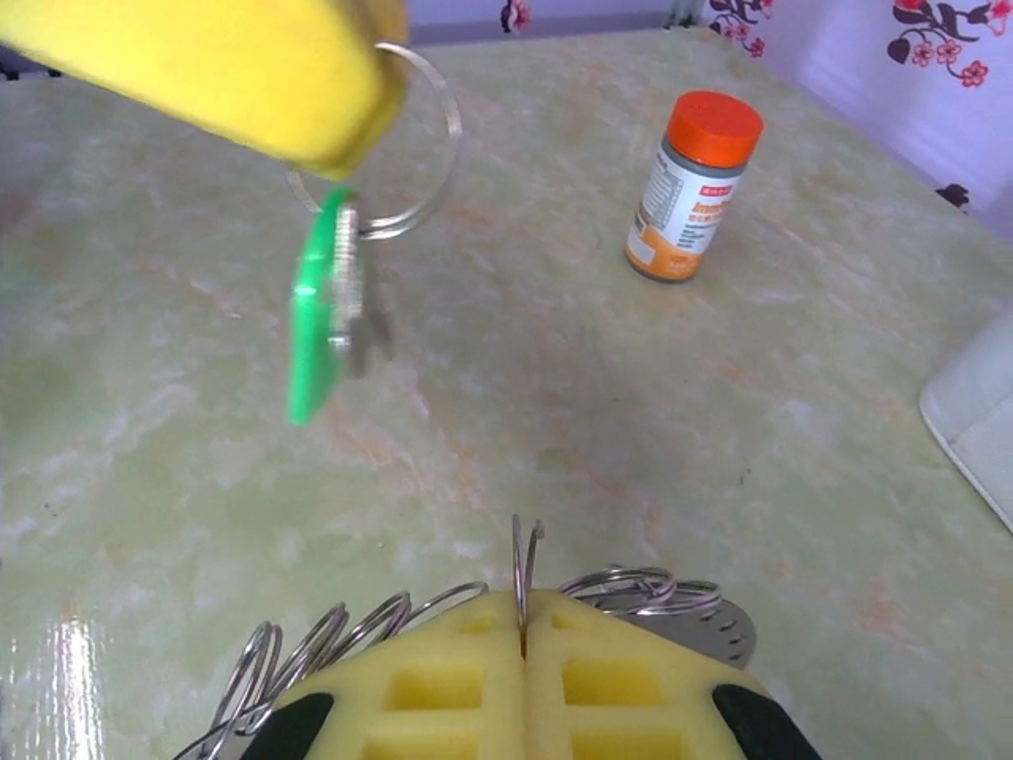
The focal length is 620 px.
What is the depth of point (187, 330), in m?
0.338
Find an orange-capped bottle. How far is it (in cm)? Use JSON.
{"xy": [713, 135], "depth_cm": 33.4}
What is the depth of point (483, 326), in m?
0.369
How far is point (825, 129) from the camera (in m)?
0.592
